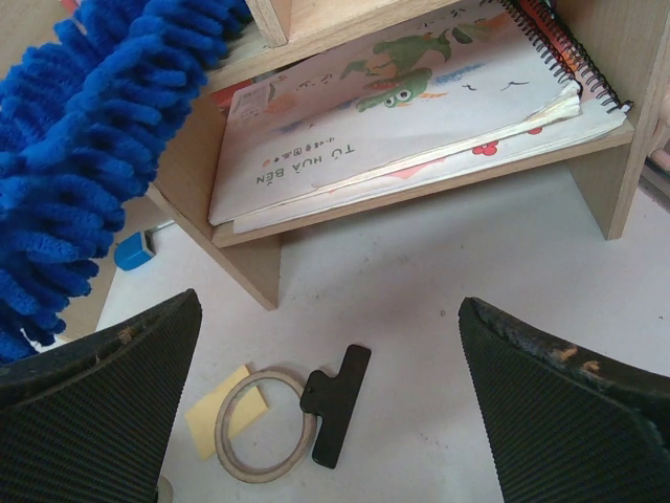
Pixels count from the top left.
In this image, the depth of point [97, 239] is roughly 17cm.
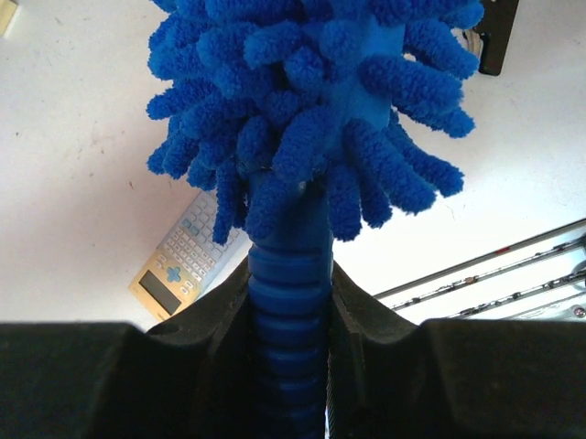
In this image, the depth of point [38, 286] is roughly 50cm.
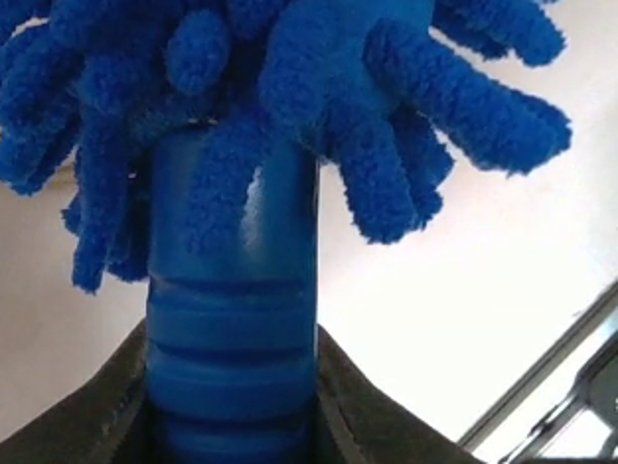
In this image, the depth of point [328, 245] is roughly 31cm.
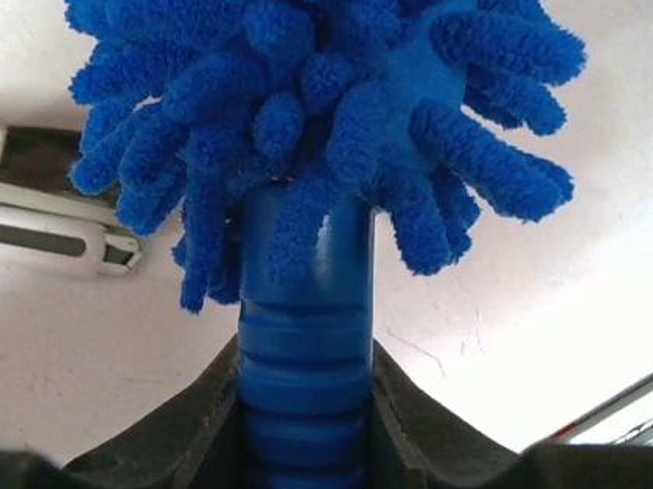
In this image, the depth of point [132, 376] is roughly 29cm.
